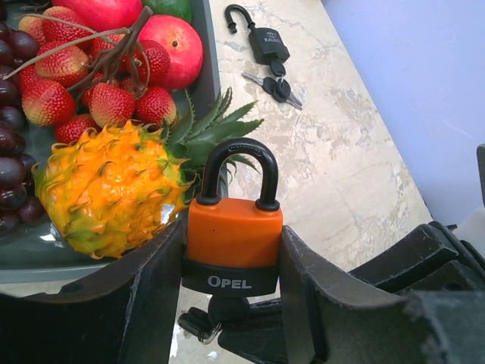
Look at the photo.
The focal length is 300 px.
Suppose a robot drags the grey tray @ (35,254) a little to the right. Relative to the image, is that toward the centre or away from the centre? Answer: toward the centre
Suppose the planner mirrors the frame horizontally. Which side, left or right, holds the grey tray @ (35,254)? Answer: right
